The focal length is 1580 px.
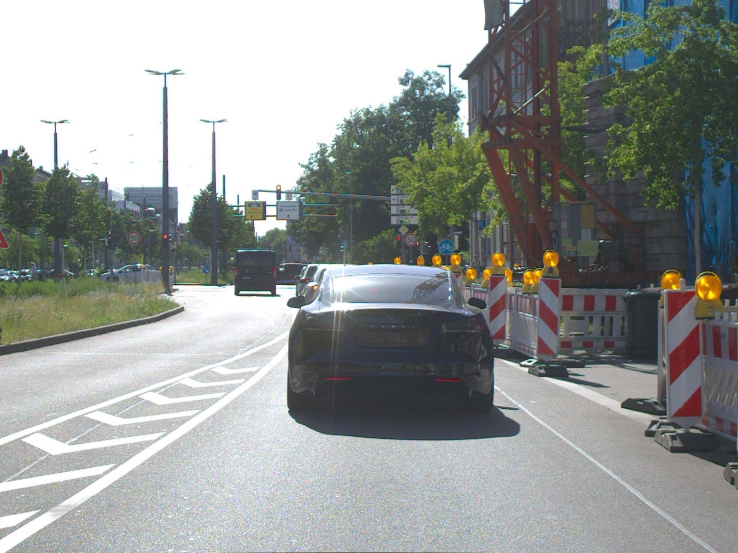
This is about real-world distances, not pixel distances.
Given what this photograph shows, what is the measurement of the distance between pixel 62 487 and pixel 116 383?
27.6 feet

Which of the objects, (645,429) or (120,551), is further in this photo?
(645,429)

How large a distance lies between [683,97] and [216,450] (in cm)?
1657

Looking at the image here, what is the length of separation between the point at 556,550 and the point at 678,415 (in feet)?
15.6

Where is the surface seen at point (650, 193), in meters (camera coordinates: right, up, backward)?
(5.54, 1.62, -31.15)

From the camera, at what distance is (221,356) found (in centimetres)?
2394

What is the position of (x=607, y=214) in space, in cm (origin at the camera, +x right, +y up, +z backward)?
(461, 120, -3061)

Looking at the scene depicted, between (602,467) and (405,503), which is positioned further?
(602,467)

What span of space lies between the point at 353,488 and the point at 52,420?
197 inches

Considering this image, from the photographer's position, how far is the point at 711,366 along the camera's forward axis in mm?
12693

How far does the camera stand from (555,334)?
829 inches

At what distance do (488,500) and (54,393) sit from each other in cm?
844

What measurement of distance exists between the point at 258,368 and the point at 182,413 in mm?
6335

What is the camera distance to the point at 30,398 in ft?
54.8

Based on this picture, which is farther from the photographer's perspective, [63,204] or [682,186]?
[63,204]

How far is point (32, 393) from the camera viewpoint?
17257mm

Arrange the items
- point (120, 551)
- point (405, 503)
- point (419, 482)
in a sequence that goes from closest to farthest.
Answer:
point (120, 551), point (405, 503), point (419, 482)

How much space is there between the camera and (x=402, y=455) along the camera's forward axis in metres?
12.3

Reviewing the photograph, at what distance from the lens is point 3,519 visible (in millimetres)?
9170

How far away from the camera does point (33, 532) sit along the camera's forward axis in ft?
29.0

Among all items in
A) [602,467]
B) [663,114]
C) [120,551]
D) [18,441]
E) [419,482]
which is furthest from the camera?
[663,114]

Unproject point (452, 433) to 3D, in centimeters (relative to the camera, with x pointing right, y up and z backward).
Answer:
(73, -136, -1385)

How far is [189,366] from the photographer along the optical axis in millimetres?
21543
